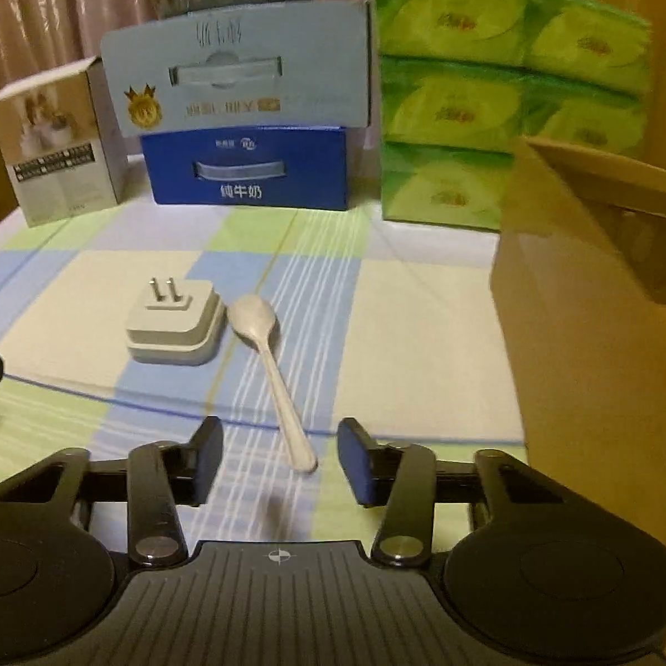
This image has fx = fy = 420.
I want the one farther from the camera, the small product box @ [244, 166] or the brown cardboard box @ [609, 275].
The small product box
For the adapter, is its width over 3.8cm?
Yep
